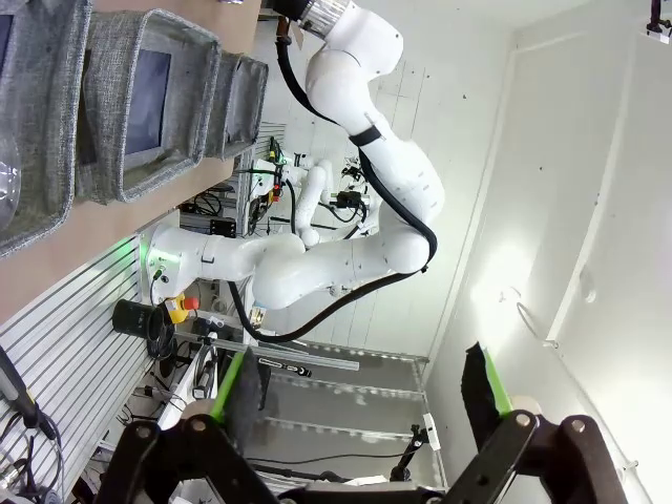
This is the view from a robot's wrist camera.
Is the point at 297,320 at less than 6 m from the camera?
yes

Camera-to-point at 368,407 range, in meters?
3.59

Is it the case that the point at 526,80 is closer to the camera than the point at 60,205?
no

